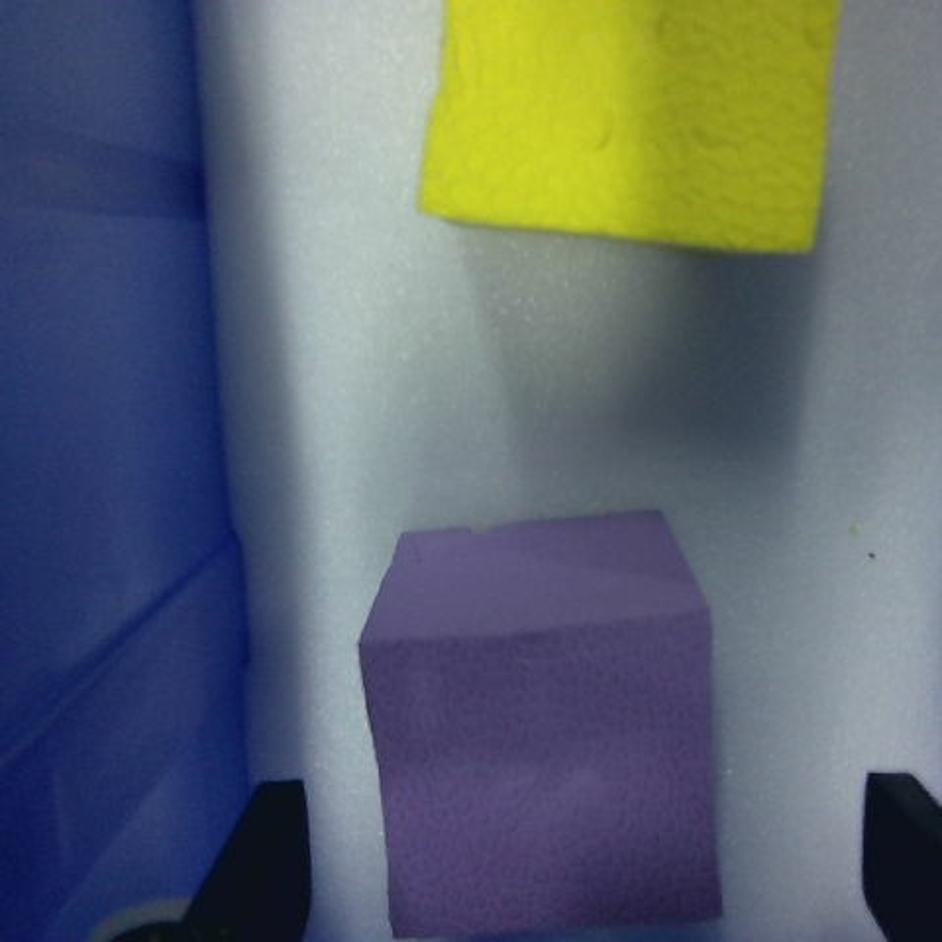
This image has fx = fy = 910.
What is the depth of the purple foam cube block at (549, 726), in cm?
15.2
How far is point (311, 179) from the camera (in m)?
0.189
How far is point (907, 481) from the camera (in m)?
0.199
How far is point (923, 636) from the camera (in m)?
0.207
